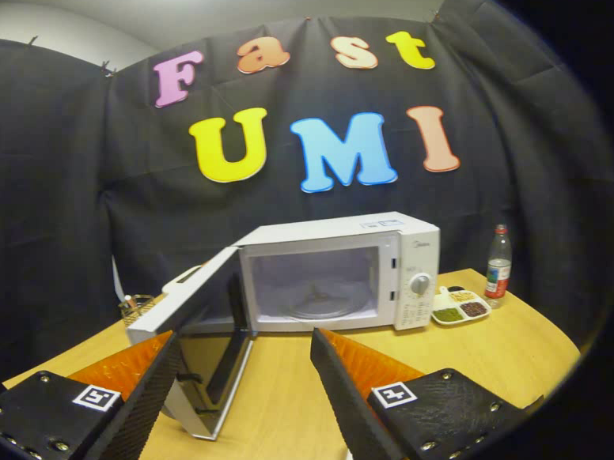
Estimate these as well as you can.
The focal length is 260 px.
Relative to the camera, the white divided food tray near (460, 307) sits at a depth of 50 centimetres.
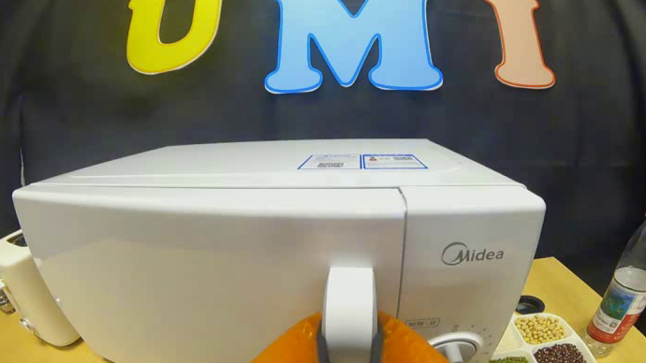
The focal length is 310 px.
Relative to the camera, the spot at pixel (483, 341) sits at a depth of 14 centimetres.
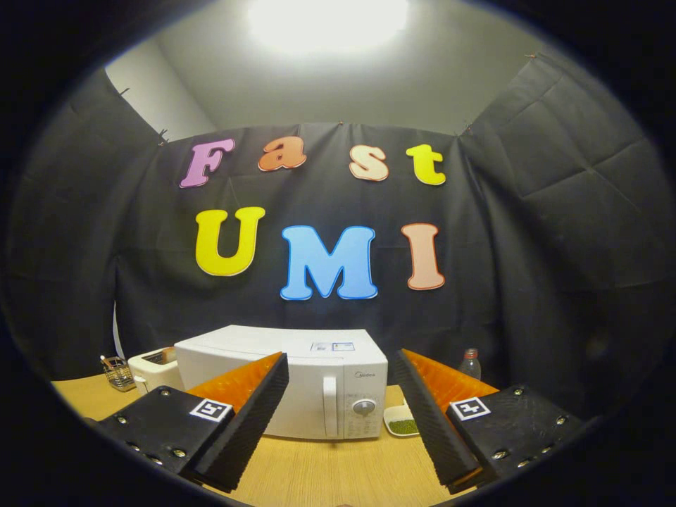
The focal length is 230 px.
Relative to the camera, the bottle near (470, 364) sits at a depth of 35 centimetres.
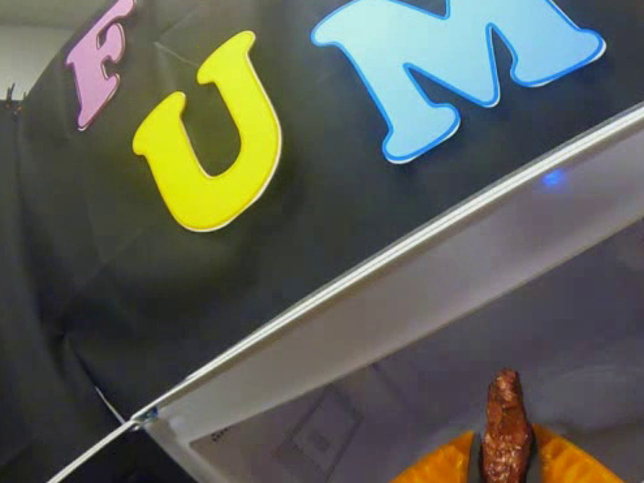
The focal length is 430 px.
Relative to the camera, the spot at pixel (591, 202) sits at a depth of 10 centimetres.
